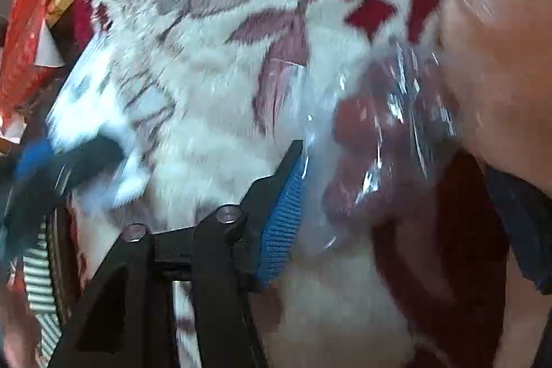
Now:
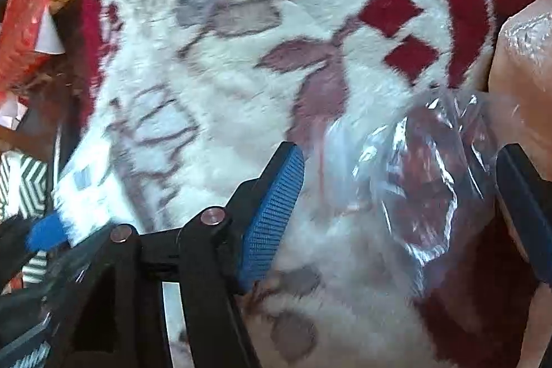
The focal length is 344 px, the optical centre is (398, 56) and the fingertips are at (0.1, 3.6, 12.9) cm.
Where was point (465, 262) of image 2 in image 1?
[427, 221]
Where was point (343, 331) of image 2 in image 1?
[310, 303]
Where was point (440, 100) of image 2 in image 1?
[398, 53]
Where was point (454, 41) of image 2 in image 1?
out of view
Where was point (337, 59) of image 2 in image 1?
[301, 24]
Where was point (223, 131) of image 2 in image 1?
[196, 104]
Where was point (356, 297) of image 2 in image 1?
[322, 264]
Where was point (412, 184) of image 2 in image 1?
[372, 140]
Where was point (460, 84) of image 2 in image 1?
[418, 36]
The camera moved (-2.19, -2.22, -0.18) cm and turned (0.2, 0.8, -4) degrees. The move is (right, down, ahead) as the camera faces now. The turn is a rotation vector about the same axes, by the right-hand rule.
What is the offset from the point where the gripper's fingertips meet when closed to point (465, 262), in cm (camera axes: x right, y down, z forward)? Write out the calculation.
In image 1: (427, 221)
Lens distortion: too large to triangulate
Depth ≈ 12.0 cm
Right of the camera ≈ 2.7 cm
Down from the camera ≈ 8.3 cm
Offset = (right, down, depth) - fingertips = (2.7, 8.3, 12.0) - (0.1, 3.6, 12.9) = (2.6, 4.7, -0.9) cm
Is that point where the fingertips would close? no
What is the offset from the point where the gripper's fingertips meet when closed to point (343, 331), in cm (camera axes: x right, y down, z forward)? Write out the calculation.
In image 1: (310, 303)
Lens distortion: too large to triangulate
Depth ≈ 11.7 cm
Right of the camera ≈ -2.5 cm
Down from the camera ≈ 12.4 cm
Offset = (right, down, depth) - fingertips = (-2.5, 12.4, 11.7) - (0.1, 3.6, 12.9) = (-2.6, 8.8, -1.2) cm
Is that point where the fingertips would close? no
